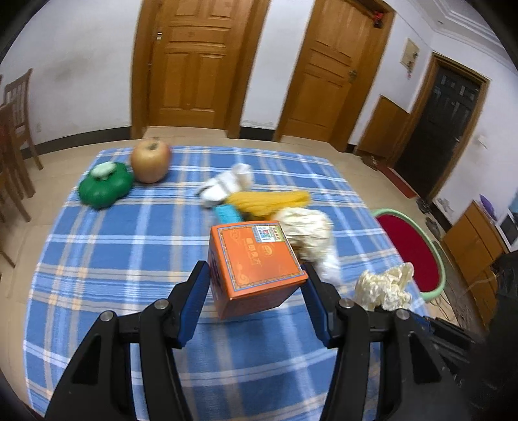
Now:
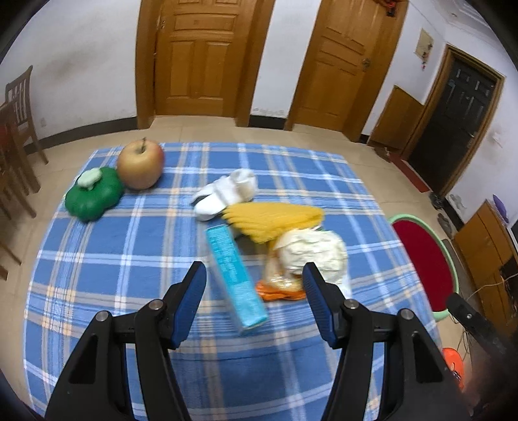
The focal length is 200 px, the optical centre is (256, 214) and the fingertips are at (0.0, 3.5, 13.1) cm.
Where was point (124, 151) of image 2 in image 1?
[138, 147]
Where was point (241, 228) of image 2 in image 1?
[243, 207]
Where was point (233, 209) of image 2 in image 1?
[236, 195]
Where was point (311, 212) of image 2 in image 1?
[301, 194]
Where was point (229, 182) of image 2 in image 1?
[230, 174]
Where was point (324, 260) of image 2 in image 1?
[313, 229]
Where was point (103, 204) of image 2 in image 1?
[116, 193]
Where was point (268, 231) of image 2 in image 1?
[265, 207]
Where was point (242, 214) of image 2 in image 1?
[243, 197]
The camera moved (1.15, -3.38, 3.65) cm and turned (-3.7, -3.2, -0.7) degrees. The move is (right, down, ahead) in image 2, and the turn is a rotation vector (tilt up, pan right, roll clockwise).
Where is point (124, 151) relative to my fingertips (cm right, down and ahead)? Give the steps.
Match in image 1: (138, 147)
Lens distortion: too large to triangulate
Depth ≈ 20.5 cm
Right of the camera ≈ -16.9 cm
Down from the camera ≈ -8.0 cm
From the fingertips = (right, down, depth) - fingertips = (-16.9, -8.0, 20.5) - (0.0, 3.5, 13.1) = (-16.9, -11.5, 7.4) cm
Would closing now pinch that exact spot? no
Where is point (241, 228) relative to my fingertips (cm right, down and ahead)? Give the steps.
Match in image 1: (243, 207)
Lens distortion: small
Corrected for the turn = (243, 207) rotated by (3.7, 3.2, 0.7) degrees = (254, 194)
Shift in y = 194 - 228 = -34 px
Pixels from centre = 194 - 214 = -20 px
Depth = (focal length * move down - pixels from centre * move ahead) / shift = (200 * (-3.38) - (-20) * 3.65) / (-34) = (-676 - (-73)) / (-34) = -603 / (-34) = 17.7 cm
Right of the camera = (x - centre x) * depth / focal length = (241 - 256) * 17.7 / 200 = -1.3 cm
Down from the camera = (y - centre y) * depth / focal length = (228 - 214) * 17.7 / 200 = 1.2 cm
From the fingertips = (right, down, depth) - fingertips = (-1.3, 1.2, 17.7) - (0.0, 3.5, 13.1) = (-1.3, -2.3, 4.6) cm
Would closing now pinch that exact spot? no
